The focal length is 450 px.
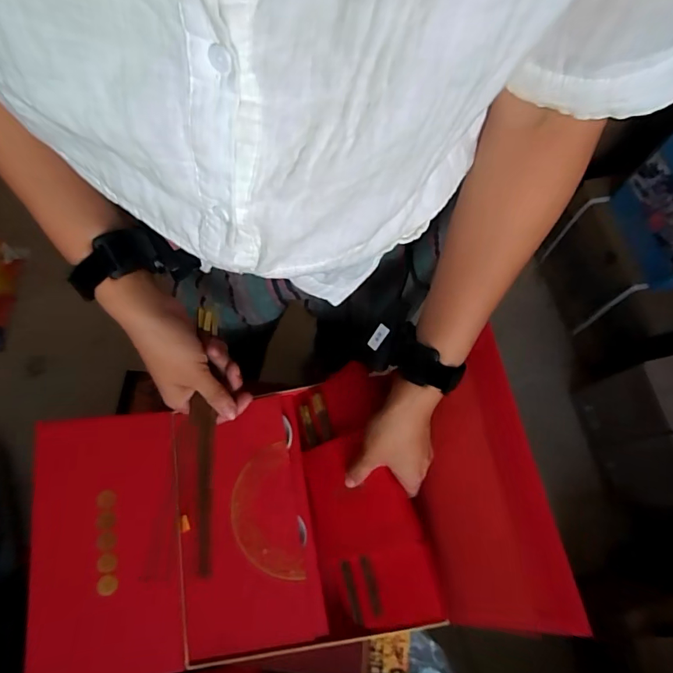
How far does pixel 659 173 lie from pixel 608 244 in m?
0.171

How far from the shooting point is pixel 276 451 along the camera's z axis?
538mm

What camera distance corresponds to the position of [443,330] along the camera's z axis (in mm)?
377

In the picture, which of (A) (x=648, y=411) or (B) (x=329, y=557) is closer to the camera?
(B) (x=329, y=557)

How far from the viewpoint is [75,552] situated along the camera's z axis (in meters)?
0.450

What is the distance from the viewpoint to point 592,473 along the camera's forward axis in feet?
4.194

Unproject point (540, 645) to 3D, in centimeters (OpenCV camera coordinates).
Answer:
(53.8, 82.3, 115.9)

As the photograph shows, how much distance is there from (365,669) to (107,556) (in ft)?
1.075

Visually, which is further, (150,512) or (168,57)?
(150,512)

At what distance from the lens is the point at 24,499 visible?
43.21 inches

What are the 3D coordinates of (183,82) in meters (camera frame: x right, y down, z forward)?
(-0.068, -0.112, 0.201)

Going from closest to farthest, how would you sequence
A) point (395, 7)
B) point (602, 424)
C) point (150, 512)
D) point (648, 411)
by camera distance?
point (395, 7)
point (150, 512)
point (648, 411)
point (602, 424)

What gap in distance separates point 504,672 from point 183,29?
58.54 inches

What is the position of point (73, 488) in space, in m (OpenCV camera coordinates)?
(-0.294, 0.171, 0.474)

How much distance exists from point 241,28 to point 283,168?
0.059 metres

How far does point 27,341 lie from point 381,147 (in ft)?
4.858

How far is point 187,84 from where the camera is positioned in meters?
0.201

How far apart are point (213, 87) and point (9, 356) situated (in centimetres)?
145.2

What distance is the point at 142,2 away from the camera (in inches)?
7.06

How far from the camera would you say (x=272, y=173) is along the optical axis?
230mm

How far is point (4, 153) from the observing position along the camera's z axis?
0.330m

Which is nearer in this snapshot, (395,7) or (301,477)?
(395,7)

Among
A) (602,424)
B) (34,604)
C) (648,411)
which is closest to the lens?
(34,604)
